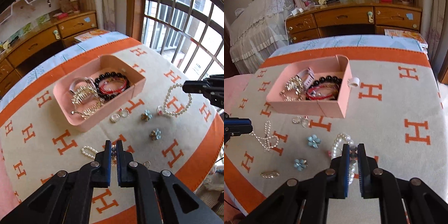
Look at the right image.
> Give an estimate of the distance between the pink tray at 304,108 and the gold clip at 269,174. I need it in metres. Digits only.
0.152
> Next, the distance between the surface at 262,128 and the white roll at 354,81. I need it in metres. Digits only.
0.243
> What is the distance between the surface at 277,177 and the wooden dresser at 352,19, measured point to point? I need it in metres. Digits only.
1.023
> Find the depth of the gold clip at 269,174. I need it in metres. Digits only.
0.198
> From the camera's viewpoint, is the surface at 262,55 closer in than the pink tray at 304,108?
No.
